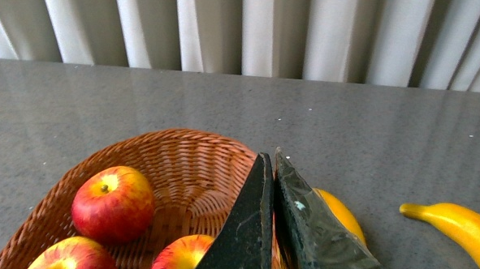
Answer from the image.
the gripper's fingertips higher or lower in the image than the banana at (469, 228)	higher
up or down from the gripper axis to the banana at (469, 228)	down
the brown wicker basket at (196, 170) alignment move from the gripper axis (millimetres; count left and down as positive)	(+63, +214)
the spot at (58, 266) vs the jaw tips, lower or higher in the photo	lower
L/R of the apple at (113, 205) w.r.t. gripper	left
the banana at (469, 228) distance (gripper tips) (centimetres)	34.8
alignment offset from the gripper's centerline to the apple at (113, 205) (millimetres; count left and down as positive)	(+122, +162)
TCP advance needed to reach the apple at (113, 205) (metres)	0.124
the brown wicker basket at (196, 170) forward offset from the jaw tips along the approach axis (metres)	0.224
